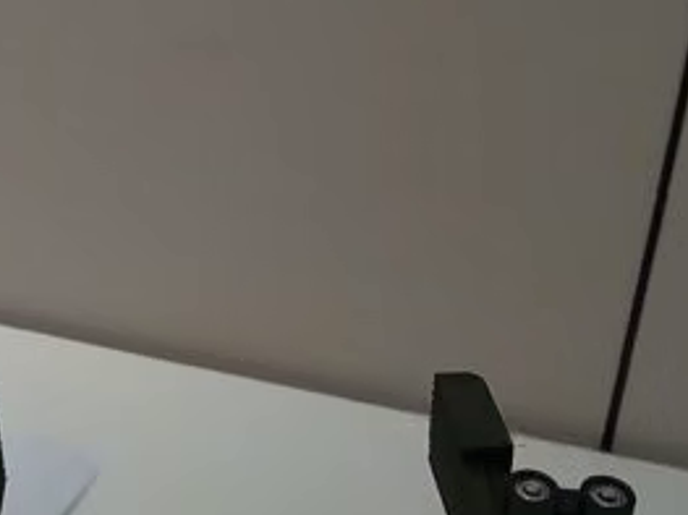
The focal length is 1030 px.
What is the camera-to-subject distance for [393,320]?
1.522 ft

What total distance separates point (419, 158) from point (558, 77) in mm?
63

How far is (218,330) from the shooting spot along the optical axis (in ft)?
1.596

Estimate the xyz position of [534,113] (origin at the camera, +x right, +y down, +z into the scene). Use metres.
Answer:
(0.072, -0.056, 0.406)

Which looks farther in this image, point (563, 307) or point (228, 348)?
point (228, 348)

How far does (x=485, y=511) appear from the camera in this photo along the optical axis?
0.156 meters

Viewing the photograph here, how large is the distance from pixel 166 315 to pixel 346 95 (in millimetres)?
145

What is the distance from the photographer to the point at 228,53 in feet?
1.373

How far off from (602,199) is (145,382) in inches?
8.53

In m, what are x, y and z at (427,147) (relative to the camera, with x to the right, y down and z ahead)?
(0.033, -0.045, 0.422)

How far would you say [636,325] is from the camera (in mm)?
441

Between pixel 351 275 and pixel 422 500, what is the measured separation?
3.80 inches

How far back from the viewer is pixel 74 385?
471mm

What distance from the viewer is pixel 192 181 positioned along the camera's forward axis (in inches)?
17.78

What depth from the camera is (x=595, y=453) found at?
468 mm

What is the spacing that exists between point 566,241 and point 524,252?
0.056 ft

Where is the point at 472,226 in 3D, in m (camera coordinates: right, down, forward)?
(0.051, -0.014, 0.434)

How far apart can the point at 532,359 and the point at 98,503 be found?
0.625 feet

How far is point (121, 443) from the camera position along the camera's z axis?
0.441 m

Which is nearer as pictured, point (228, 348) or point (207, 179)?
point (207, 179)

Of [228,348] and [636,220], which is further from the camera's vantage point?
[228,348]
